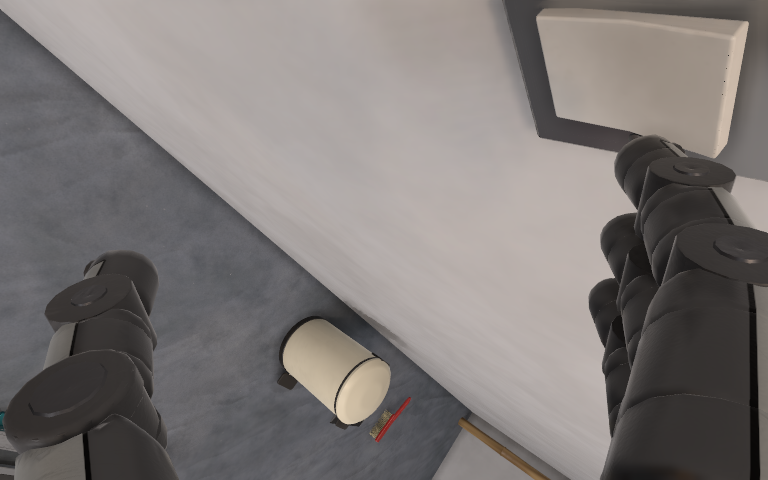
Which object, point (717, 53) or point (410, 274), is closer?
point (717, 53)

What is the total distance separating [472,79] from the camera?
0.208 m

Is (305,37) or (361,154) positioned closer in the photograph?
(305,37)

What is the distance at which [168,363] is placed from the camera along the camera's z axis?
4.613 feet

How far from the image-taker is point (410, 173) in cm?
34.1

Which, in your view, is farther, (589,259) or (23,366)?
(23,366)

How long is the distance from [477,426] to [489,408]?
1.422 metres

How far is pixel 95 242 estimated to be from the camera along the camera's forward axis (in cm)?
114.9

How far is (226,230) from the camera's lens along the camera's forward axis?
139.8 centimetres

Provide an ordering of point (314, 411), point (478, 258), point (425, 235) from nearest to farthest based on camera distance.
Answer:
1. point (478, 258)
2. point (425, 235)
3. point (314, 411)

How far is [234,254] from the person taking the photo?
56.92 inches

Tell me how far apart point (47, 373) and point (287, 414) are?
1942 millimetres

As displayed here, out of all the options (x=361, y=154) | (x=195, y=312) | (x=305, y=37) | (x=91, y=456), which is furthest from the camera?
(x=195, y=312)

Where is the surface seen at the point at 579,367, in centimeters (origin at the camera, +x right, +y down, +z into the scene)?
(22.0, 14.4, 50.9)

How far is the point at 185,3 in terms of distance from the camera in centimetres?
33.1

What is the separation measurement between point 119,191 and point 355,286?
2.121 ft

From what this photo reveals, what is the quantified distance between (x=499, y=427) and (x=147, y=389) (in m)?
2.977

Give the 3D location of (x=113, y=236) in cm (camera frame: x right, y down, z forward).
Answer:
(-70.2, -0.9, 117.4)

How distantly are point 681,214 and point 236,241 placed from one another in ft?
4.757

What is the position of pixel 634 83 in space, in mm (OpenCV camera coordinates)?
(77, -48, 139)

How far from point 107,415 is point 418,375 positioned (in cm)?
256.9

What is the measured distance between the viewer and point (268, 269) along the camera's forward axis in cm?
156.0

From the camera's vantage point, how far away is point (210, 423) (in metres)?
1.600
